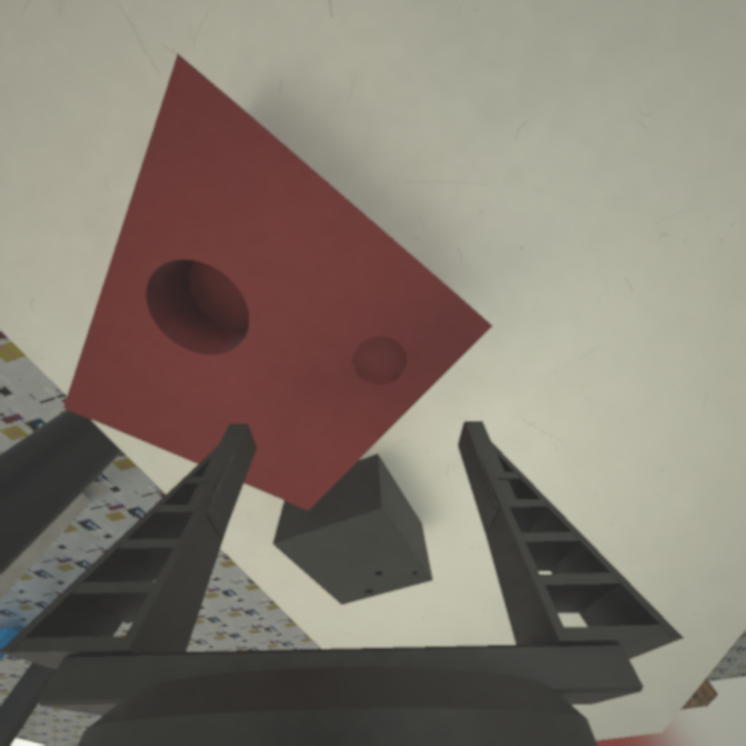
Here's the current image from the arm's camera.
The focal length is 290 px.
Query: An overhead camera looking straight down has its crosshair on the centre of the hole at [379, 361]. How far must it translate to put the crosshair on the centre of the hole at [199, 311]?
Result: 0.072 m
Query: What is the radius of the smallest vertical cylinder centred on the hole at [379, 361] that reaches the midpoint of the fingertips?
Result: 0.016 m
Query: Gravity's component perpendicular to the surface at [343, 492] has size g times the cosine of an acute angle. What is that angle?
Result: 90°
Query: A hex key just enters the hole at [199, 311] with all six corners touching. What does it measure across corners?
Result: 0.037 m
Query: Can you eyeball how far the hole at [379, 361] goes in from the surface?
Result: 0.004 m
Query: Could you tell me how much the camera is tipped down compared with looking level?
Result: 60°
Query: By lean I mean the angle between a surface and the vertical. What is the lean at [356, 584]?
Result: 90°
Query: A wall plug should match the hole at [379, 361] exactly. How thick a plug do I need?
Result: 0.023 m
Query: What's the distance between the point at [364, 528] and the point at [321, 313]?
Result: 0.146 m
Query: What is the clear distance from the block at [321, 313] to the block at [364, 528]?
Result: 0.025 m
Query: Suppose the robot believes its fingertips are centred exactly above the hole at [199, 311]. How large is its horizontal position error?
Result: 0.069 m
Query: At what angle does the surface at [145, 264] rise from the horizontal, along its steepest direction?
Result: 0°
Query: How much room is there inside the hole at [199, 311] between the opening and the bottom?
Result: 0.030 m
